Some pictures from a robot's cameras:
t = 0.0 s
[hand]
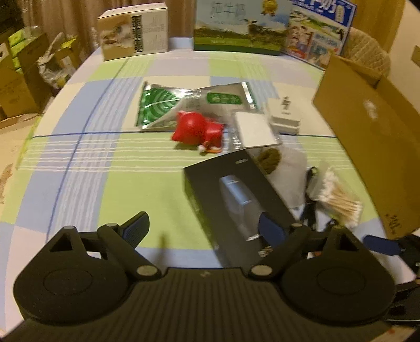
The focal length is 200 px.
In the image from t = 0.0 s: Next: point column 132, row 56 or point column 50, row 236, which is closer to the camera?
Pretty sure it's point column 50, row 236.
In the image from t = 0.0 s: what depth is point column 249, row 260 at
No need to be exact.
Point column 249, row 260 sits about 0.15m away.
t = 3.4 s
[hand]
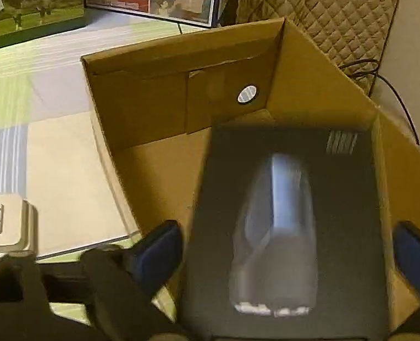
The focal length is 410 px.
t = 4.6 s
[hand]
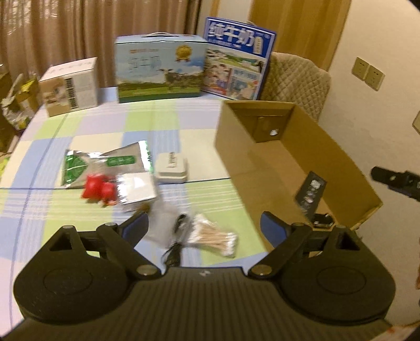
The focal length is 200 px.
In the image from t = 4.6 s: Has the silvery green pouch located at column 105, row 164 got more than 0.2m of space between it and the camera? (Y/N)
Y
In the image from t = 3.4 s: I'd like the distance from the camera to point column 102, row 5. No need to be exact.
0.60m or so.
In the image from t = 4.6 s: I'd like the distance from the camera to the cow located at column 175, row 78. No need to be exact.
0.56m from the camera.
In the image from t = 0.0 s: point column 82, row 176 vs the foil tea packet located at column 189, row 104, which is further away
It would be the foil tea packet located at column 189, row 104.
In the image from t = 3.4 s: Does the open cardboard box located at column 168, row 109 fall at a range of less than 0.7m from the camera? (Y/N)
Y
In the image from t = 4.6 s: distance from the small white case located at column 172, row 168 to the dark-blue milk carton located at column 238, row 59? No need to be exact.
That's roughly 0.43m.
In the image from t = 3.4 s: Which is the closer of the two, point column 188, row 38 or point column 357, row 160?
The nearer one is point column 357, row 160.
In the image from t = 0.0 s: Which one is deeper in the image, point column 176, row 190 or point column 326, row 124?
point column 326, row 124
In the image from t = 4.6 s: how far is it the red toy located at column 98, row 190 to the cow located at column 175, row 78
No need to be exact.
~0.41m
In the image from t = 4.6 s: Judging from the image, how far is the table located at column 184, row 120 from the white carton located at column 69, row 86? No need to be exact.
Around 0.37m, point to point.
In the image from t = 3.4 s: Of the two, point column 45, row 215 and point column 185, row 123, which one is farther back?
I think point column 185, row 123.
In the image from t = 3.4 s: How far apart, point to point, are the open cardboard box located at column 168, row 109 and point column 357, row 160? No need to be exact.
Around 0.30m, point to point.
